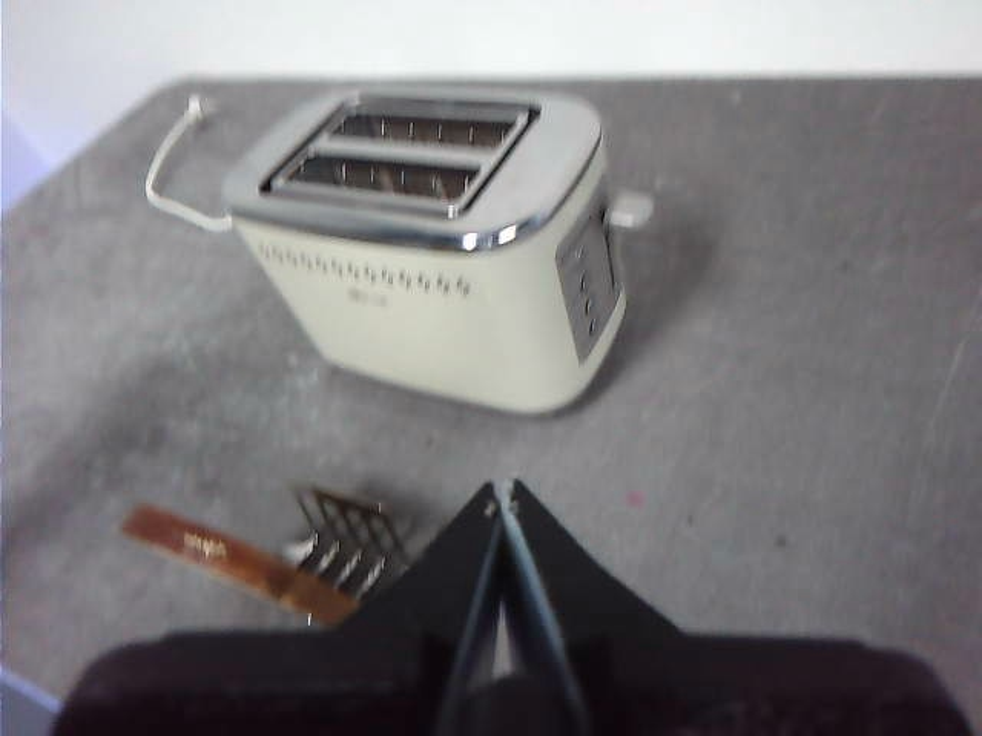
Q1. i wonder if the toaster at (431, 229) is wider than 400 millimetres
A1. no

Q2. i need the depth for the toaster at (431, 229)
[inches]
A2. 15.0 inches

